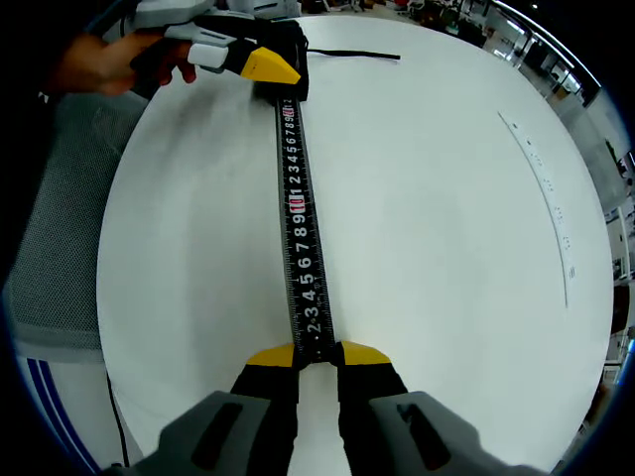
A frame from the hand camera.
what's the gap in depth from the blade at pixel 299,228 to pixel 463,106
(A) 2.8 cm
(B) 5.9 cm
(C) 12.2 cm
B
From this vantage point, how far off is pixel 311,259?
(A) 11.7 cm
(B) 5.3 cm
A
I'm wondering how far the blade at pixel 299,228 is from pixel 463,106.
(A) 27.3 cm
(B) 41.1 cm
A
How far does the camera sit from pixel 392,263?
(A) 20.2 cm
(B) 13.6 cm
B
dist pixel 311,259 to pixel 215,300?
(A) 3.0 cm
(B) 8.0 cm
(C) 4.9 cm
B
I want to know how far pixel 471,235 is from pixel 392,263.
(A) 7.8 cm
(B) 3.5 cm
A
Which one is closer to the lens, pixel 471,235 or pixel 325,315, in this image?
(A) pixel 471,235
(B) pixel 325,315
B
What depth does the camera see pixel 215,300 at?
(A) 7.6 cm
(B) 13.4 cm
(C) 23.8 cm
B
